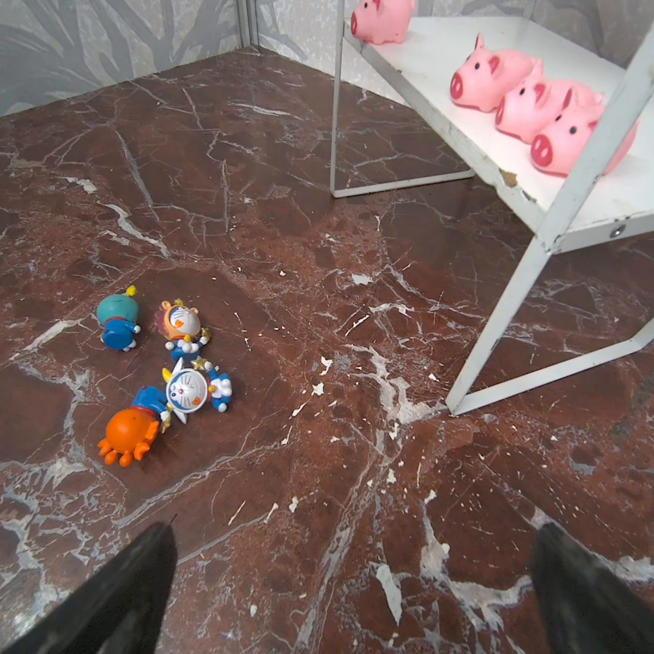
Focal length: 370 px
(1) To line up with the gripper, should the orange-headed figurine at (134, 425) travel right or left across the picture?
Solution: right
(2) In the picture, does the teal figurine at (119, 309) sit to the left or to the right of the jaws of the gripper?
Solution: left
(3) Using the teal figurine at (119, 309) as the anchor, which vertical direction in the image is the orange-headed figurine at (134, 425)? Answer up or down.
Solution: down
